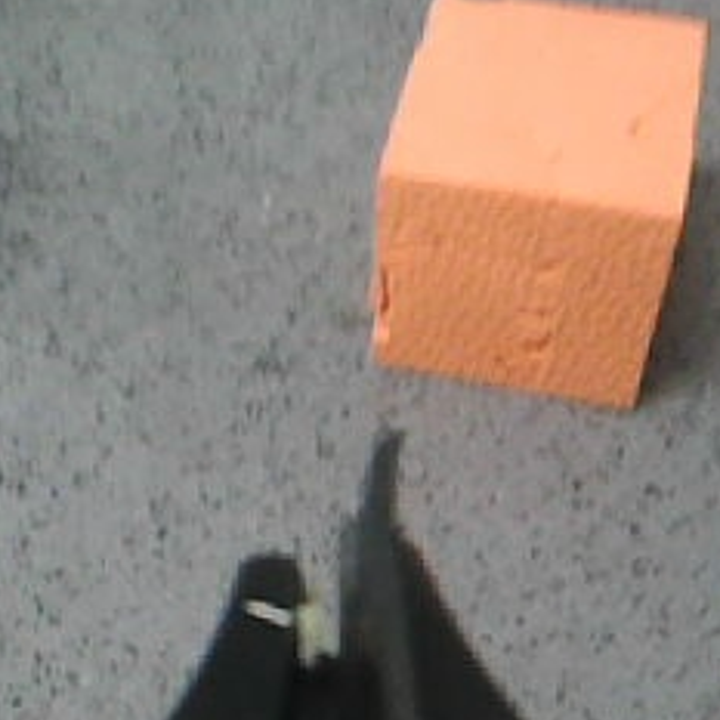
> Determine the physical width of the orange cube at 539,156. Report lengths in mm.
Somewhere near 57 mm.
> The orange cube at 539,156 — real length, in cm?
About 8.3 cm.
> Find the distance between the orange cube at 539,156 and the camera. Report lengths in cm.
Roughly 29.8 cm.
